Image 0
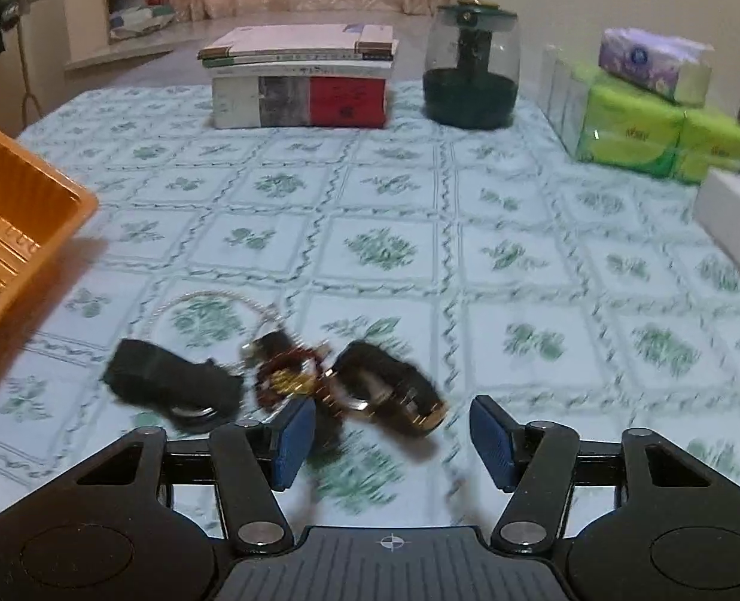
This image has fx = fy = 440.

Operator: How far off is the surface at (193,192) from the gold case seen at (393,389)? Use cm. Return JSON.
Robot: {"answer_cm": 29.7}
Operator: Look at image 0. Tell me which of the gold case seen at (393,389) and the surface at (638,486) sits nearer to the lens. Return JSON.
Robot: {"answer": "surface at (638,486)"}
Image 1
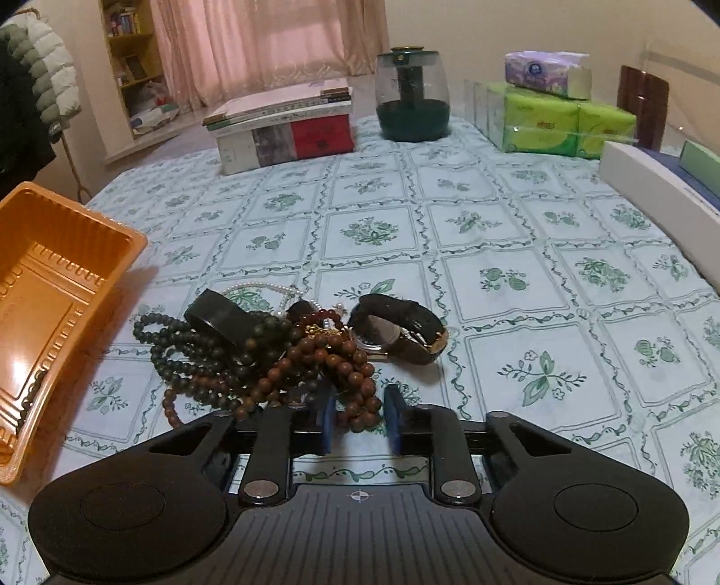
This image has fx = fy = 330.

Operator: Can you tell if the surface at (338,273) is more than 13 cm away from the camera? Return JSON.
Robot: {"answer": true}
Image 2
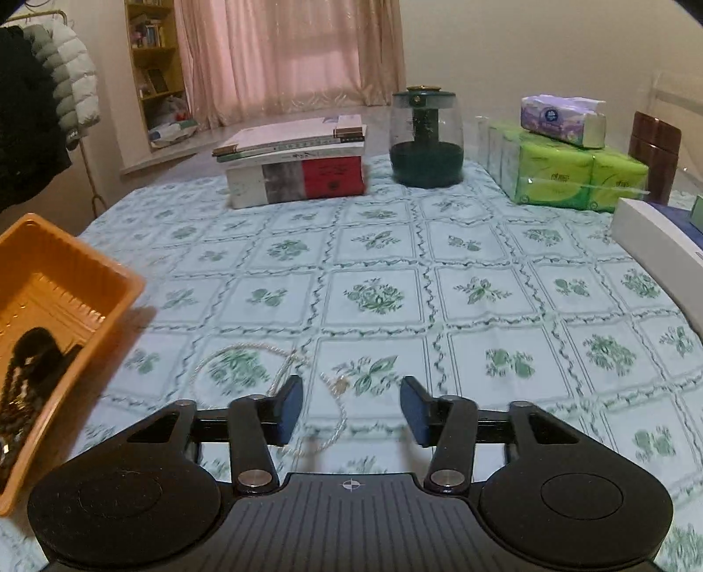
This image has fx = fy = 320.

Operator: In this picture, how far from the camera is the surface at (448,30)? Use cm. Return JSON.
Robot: {"answer_cm": 89.5}
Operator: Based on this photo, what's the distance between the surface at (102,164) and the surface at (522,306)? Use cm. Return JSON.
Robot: {"answer_cm": 185.7}
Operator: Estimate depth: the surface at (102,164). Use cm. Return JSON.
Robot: {"answer_cm": 120.9}
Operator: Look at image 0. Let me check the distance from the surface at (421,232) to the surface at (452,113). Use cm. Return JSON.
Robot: {"answer_cm": 25.8}
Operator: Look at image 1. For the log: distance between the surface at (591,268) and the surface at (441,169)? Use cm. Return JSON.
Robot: {"answer_cm": 22.5}
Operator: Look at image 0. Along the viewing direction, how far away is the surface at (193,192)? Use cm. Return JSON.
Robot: {"answer_cm": 38.6}
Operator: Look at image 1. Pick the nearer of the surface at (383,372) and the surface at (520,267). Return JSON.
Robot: {"answer": "surface at (383,372)"}
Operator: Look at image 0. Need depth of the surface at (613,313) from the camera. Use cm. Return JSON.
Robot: {"answer_cm": 26.7}
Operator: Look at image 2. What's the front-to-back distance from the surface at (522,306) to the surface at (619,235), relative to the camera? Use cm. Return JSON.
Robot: {"answer_cm": 5.1}
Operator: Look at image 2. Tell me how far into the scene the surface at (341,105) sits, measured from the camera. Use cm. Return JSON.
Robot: {"answer_cm": 176.2}
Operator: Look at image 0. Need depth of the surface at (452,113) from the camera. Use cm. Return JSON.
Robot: {"answer_cm": 51.1}
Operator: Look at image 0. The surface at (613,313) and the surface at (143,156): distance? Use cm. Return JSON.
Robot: {"answer_cm": 50.1}
